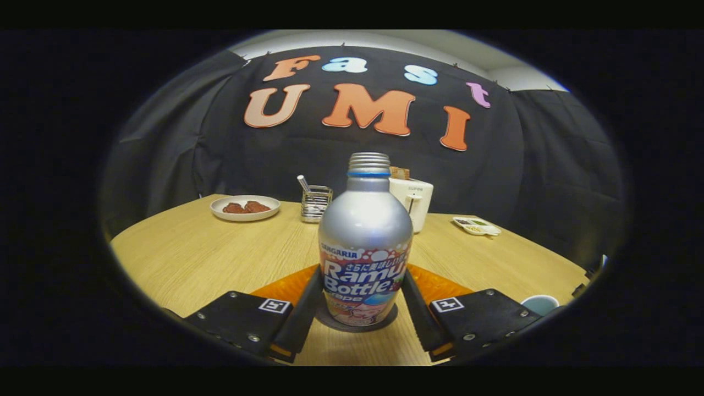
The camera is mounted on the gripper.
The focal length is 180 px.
Question: Is the bottle at (x=364, y=242) in front of point (x=311, y=87), as seen from the camera? Write 1 for yes and 0 for no.
Answer: 1

Question: depth from camera for point (x=356, y=313)
[m] A rough figure will do.
Answer: 0.13m.

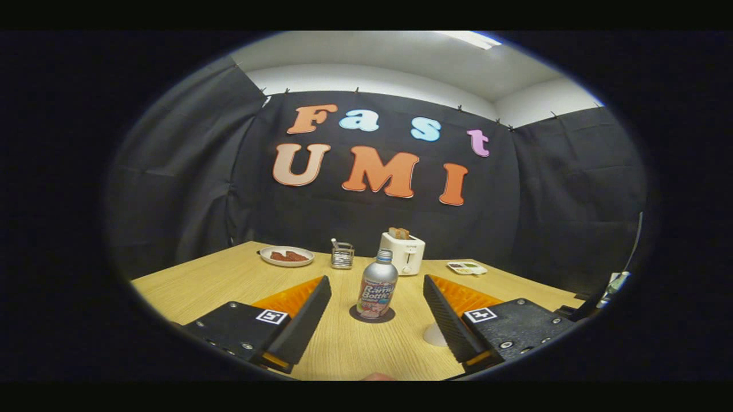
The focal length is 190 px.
Question: Is the white toaster at (x=403, y=253) in front of the silver bottle at (x=377, y=289), as seen from the camera? Write 1 for yes and 0 for no.
Answer: 0

Question: depth from camera for point (x=381, y=289)
[m] A rough figure will do.
Answer: 0.35m.

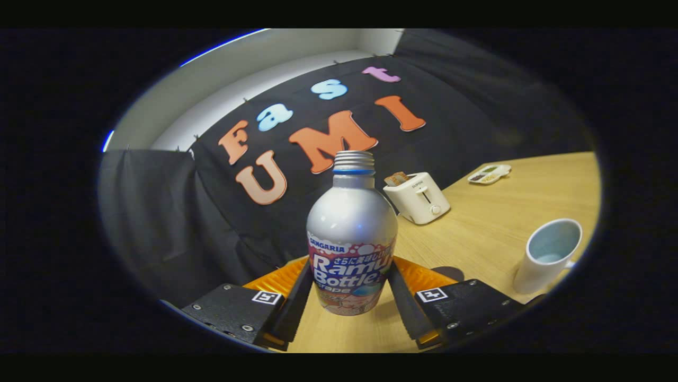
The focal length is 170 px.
Question: Is point (x=257, y=216) in front of the small white dish at (x=489, y=174), as seen from the camera? Write 1 for yes and 0 for no.
Answer: 0

Question: depth from camera for the white toaster at (x=419, y=197)
[m] A rough figure will do.
Answer: 0.48m.

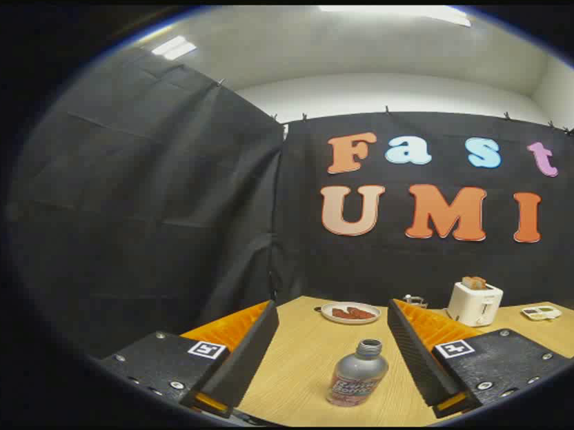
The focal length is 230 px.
Question: Is the wooden table at (x=294, y=375) in front of the bottle at (x=358, y=380), as seen from the camera? Write 1 for yes and 0 for no.
Answer: 0

Question: depth from camera for point (x=401, y=91)
[m] A rough figure will do.
Answer: 1.15m.

